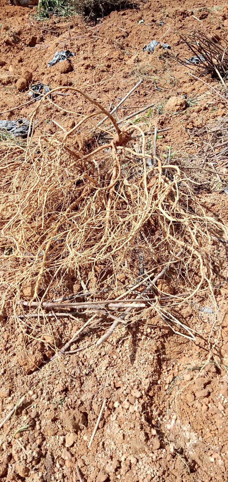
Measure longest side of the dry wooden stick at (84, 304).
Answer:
About 1.5 ft, I think.
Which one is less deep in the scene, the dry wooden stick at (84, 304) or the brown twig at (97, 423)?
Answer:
The brown twig is closer to the camera.
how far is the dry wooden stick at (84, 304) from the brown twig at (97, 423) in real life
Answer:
Around 1.3 ft, point to point.
